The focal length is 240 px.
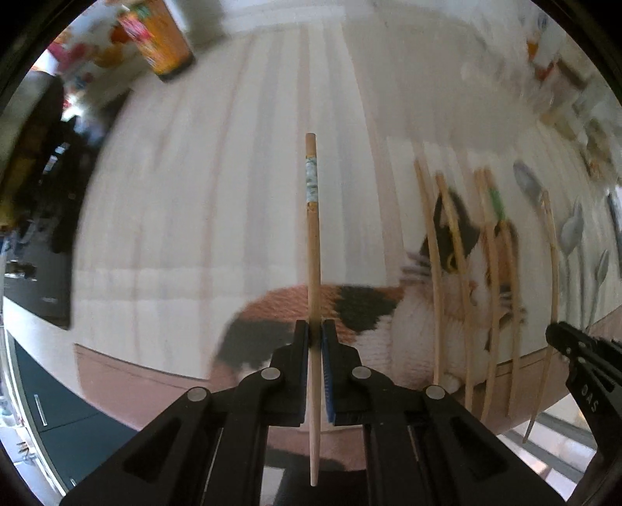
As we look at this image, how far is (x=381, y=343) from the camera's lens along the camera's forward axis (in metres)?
0.15

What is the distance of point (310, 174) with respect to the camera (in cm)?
13.1

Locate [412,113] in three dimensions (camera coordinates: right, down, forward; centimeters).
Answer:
(9.6, -14.5, 18.2)

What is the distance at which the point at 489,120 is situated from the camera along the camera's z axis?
176 millimetres

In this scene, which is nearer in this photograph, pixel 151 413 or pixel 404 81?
pixel 151 413

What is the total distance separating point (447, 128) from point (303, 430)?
29.0cm

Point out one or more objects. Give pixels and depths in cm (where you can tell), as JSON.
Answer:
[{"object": "orange carton", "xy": [159, 39]}, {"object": "striped tablecloth", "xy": [194, 195], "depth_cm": 18.1}, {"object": "pale patterned band", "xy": [311, 180]}]

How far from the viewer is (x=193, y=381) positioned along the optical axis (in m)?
0.15

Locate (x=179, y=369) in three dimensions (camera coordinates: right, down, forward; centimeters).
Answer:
(-10.8, 8.4, 15.6)

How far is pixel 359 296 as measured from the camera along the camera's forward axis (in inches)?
6.20

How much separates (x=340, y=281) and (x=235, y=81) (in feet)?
0.84

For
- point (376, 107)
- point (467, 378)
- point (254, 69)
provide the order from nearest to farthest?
point (467, 378), point (376, 107), point (254, 69)

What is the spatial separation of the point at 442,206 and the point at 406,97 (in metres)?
0.13

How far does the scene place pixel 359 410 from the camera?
63 millimetres

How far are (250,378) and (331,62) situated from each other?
305mm

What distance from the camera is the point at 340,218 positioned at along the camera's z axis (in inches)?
6.61

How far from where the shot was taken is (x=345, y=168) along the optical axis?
0.574ft

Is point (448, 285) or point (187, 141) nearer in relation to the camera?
point (448, 285)
